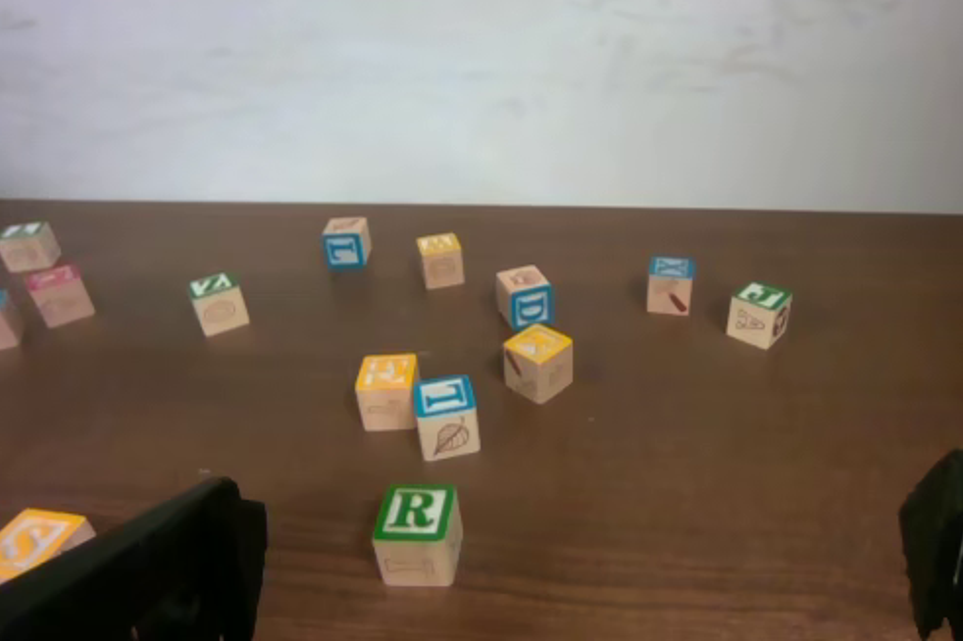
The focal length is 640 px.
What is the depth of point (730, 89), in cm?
56.0
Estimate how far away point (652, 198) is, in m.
0.618
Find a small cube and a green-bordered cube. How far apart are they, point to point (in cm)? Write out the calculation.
Small cube: pixel (761, 300), depth ≈ 41.3 cm
Green-bordered cube: pixel (216, 295), depth ≈ 43.4 cm
Gap across the image ≈ 36.6 cm
Depth gap = 43.4 − 41.3 = 2.1 cm
Distance = √(gap across the image² + depth gap²) = √(36.6² + 2.1²) = 36.7 cm
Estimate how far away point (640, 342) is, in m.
0.425
